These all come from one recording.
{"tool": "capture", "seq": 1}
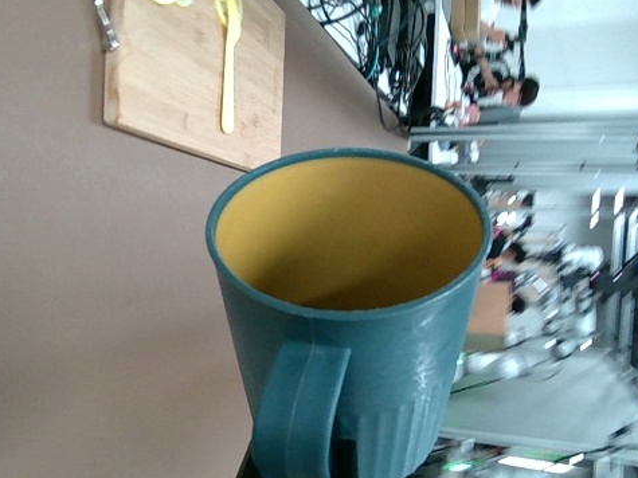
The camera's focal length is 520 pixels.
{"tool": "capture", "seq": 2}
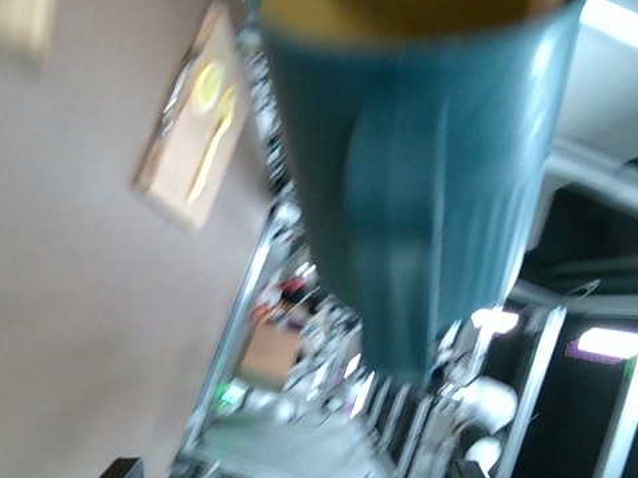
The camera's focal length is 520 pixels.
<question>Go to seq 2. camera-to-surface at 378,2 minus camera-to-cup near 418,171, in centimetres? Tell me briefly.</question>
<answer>That's about 6.7 centimetres.</answer>
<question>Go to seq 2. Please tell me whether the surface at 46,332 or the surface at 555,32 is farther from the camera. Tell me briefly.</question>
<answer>The surface at 46,332 is further away.</answer>
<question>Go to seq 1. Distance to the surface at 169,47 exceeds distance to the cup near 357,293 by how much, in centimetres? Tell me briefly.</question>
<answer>33.3 centimetres behind.</answer>
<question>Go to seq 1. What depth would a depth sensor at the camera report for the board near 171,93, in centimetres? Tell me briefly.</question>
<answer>Maybe 53.2 centimetres.</answer>
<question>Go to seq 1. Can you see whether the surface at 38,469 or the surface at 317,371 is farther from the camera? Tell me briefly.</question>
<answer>The surface at 38,469 is further away.</answer>
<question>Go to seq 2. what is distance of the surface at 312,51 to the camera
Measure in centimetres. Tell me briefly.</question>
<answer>I'd say 14.8 centimetres.</answer>
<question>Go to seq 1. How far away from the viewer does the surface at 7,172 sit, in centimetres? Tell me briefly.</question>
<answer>38.1 centimetres.</answer>
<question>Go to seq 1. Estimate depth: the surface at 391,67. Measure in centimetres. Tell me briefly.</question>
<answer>Around 141.2 centimetres.</answer>
